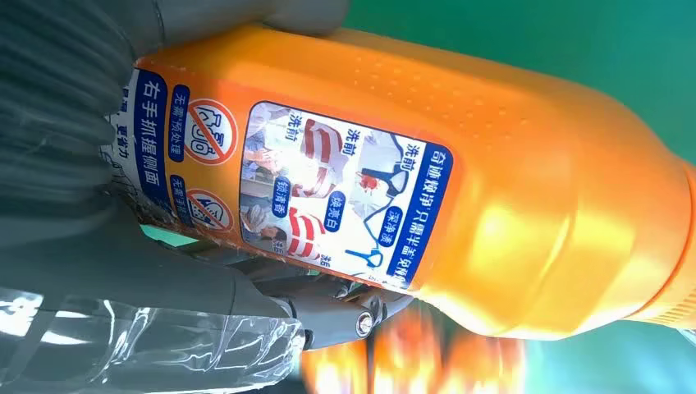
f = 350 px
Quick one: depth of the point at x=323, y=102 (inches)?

Roughly 3.4 in

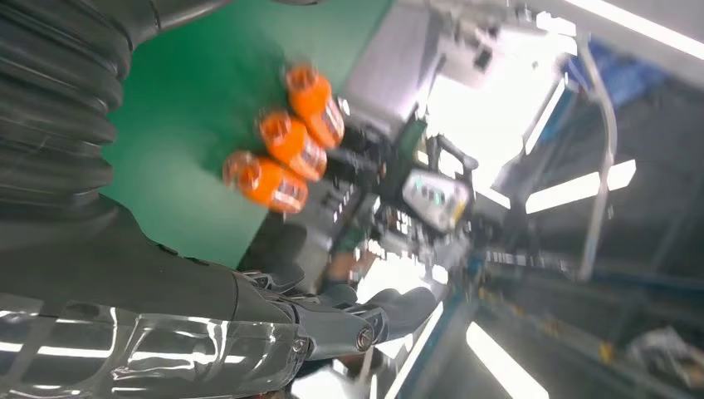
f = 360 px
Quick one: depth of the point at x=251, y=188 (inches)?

Roughly 20.2 in

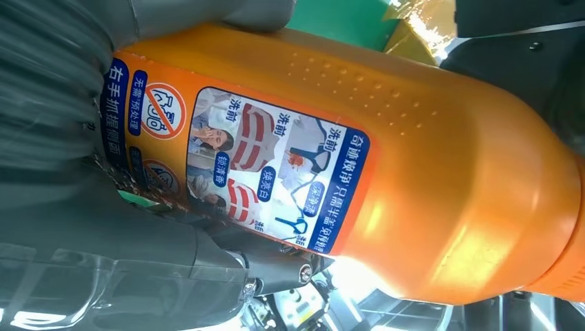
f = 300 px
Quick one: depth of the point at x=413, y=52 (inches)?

Roughly 20.9 in

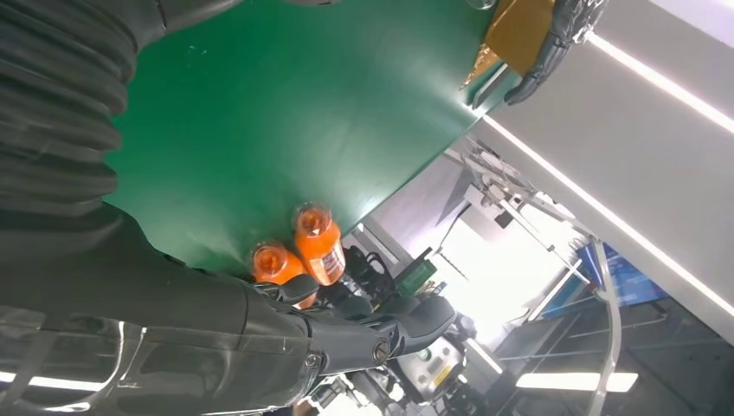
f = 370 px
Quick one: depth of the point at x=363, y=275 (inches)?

Roughly 65.7 in

